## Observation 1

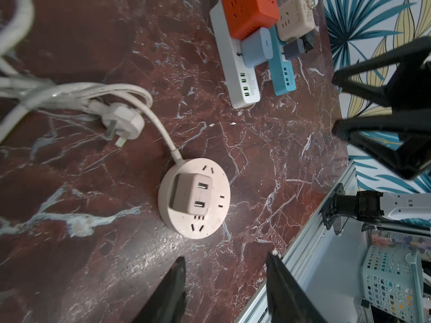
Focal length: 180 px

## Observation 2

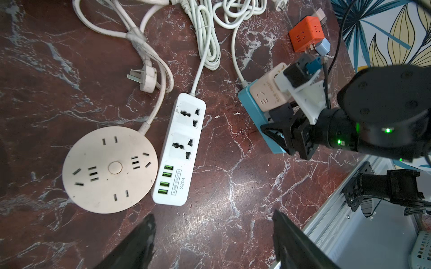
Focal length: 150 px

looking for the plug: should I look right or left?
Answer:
Left.
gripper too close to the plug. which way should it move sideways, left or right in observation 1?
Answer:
Right.
